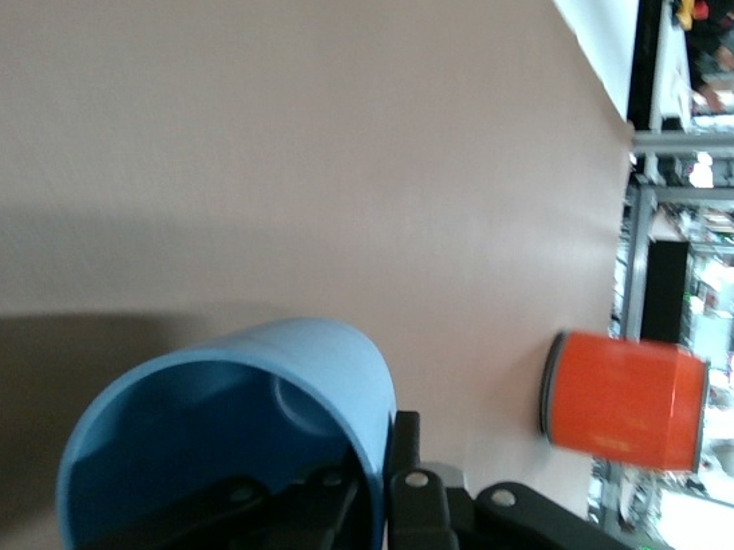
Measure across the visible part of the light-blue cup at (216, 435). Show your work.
Real span: about 7.3 cm
Edges: (80, 422), (384, 452)
Span in pixels = sqrt((384 - 80)^2 + (452 - 422)^2) = 305 px
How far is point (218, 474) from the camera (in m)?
0.172
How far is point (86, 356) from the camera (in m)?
0.182
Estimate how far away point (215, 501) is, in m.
0.110
